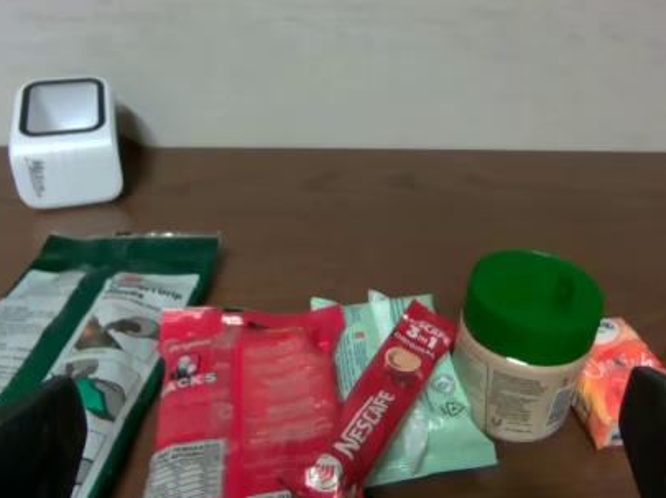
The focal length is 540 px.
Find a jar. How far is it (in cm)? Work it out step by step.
Pixel: (533, 309)
Edge pixels: (460, 326), (582, 365)
Apparent size = √((582 − 460)² + (365 − 326)²) = 128 px
Actual size ≈ 5.9 cm
Depth = focal length × actual size ÷ apparent size = 540 × 5.9 ÷ 128 = 24.9 cm
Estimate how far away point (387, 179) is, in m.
0.551
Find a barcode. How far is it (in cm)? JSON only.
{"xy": [563, 400], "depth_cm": 26.9}
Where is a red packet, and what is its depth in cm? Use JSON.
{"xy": [324, 485], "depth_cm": 22.5}
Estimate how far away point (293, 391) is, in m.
0.267
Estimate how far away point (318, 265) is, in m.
0.419
